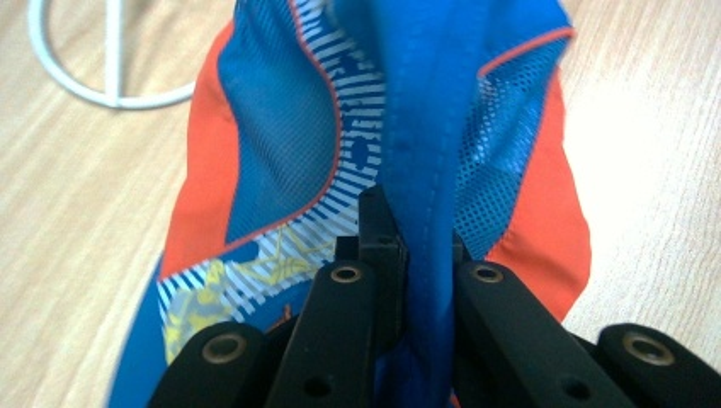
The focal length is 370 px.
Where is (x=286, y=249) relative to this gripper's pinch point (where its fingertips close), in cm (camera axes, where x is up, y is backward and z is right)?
(-1.0, -3.5, -3.9)

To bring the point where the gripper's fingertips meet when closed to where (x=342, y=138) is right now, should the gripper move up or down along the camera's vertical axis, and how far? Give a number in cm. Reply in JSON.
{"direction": "up", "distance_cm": 3.3}

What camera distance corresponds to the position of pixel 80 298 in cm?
16.4

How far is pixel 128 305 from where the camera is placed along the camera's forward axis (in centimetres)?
16.1

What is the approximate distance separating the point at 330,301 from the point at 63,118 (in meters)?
0.197

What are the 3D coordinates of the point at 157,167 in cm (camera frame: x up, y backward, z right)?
(1.8, -17.5, -9.7)

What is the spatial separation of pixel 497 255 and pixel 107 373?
16.8 centimetres

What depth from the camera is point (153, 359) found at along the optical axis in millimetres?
147

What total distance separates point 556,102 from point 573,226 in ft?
0.186

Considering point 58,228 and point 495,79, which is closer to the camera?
point 495,79

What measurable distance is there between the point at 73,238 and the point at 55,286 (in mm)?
22

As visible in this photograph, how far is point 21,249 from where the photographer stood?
172 mm

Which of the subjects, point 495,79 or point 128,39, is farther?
point 128,39

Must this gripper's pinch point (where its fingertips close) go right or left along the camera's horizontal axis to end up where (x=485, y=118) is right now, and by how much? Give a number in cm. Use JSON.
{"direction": "right", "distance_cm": 3.8}

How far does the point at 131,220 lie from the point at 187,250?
34 millimetres

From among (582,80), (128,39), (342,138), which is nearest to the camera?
(342,138)

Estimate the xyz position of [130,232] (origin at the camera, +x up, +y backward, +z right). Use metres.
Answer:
(-0.013, -0.169, -0.106)

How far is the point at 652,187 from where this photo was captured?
154 millimetres

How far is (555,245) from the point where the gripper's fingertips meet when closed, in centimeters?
6.9

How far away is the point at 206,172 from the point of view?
168 millimetres

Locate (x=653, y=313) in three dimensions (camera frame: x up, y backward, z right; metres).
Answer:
(-0.043, -0.143, 0.114)

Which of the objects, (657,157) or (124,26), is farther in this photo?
(124,26)

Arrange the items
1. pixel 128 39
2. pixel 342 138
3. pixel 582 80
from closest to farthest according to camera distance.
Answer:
pixel 342 138, pixel 582 80, pixel 128 39

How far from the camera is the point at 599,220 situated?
153 millimetres

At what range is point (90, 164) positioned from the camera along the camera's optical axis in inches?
7.02

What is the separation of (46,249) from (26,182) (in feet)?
0.121

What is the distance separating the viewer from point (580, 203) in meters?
0.154
